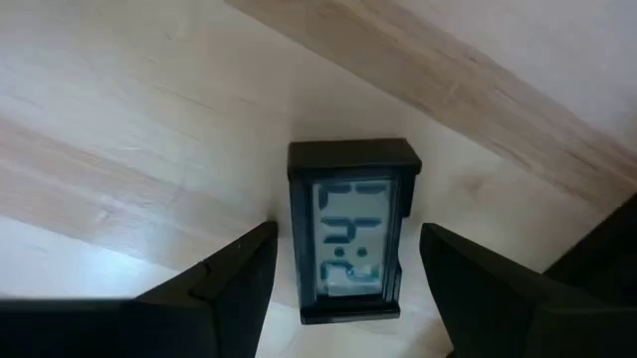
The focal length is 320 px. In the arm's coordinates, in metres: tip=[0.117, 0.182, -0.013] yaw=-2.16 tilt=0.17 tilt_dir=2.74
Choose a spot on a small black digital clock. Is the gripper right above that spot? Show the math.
Small black digital clock: pixel (350, 234)
Where the gripper would land: (349, 234)
Offset right in the image ≈ -0.001 m
Offset up in the image ≈ 0.007 m
Image right, in the arm's axes = (cos(yaw), sin(yaw)) = (cos(-2.16), sin(-2.16)) = (-0.556, -0.831)
Image up, in the arm's axes = (-sin(yaw), cos(yaw)) = (0.831, -0.556)
Move = offset right × image right + offset up × image up = -0.001 × (-0.556, -0.831) + 0.007 × (0.831, -0.556) = (0.006, -0.003) m
New position = tip + move = (0.117, 0.182) + (0.006, -0.003) = (0.123, 0.179) m
Distance to move = √(0.006² + (-0.003)²) = 0.007 m
Lined up (within 0.02 m)? 0.007 < 0.02, so yes
